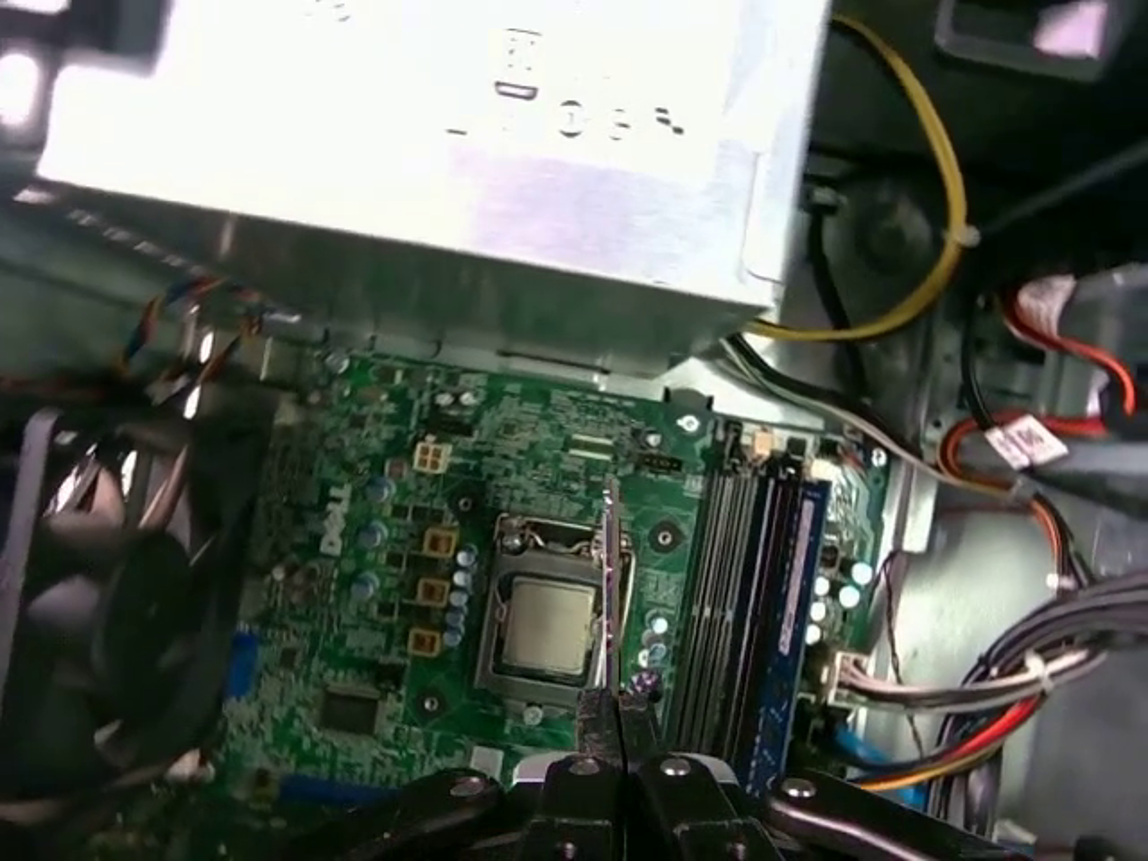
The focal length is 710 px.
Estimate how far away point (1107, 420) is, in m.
0.196
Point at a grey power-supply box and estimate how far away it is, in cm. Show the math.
Pixel: (451, 162)
Endpoints: (47, 186), (797, 186)
Span in the image = 797 - 47 = 750 px
Actual span ≈ 13.3 cm
Depth = focal length · actual span / span in the image = 710 · 13.3 / 750 = 12.6 cm
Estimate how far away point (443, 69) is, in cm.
12.2
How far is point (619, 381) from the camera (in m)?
0.273
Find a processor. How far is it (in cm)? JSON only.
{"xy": [547, 628], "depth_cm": 25.8}
